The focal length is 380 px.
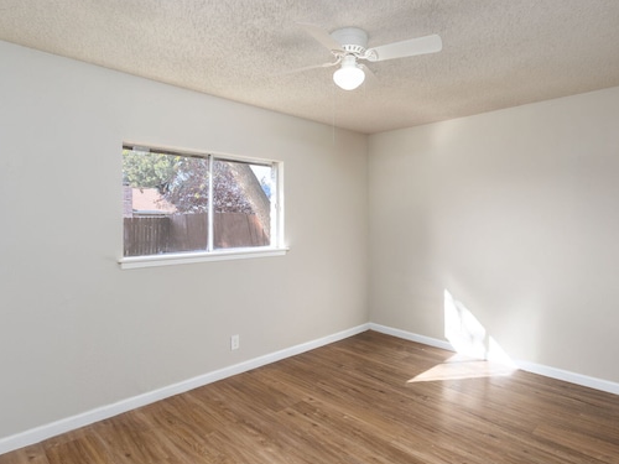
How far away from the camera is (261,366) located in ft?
11.9

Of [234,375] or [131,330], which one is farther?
[234,375]

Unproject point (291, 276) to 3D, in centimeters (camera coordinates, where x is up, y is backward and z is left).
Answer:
(-45, -392, 18)

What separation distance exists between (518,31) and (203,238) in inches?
108

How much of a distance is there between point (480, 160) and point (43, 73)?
360cm

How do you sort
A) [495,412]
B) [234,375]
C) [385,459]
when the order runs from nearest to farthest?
[385,459] → [495,412] → [234,375]

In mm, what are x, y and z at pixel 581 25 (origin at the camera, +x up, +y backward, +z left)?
(1116, -1928, -1466)

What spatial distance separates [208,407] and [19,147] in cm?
214

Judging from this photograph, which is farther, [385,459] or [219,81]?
[219,81]

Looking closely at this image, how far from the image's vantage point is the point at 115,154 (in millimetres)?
2792

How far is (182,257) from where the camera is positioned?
123 inches

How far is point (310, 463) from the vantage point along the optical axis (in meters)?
2.24

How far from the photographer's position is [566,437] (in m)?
2.37

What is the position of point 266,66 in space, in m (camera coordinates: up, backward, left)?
(1.14, -2.60, 0.29)

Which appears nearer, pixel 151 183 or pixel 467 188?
pixel 151 183

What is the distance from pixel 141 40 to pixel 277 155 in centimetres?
166

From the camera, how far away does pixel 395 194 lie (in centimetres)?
443

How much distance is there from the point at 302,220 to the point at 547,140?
2.41 meters

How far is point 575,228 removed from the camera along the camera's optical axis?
3.06m

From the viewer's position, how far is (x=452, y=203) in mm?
3905

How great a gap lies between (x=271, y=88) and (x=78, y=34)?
1.30 metres

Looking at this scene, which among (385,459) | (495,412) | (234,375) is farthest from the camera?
(234,375)

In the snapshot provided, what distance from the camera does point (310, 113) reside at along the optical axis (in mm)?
3742
